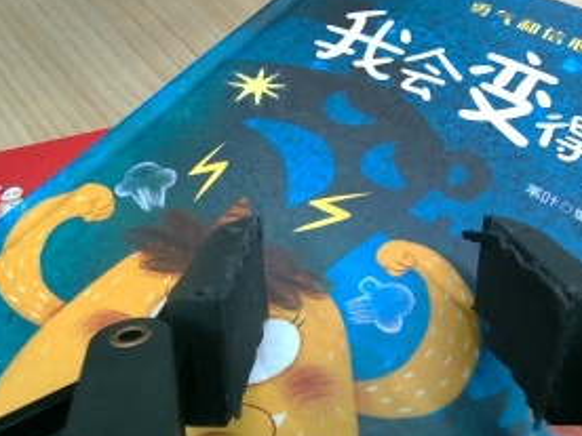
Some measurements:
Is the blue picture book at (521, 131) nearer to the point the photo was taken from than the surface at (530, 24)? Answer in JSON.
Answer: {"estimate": true}
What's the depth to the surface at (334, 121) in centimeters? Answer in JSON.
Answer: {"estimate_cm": 13.9}
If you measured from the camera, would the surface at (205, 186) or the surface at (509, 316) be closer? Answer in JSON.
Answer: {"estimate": "surface at (509, 316)"}
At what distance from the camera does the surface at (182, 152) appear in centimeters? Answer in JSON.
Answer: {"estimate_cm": 13.7}
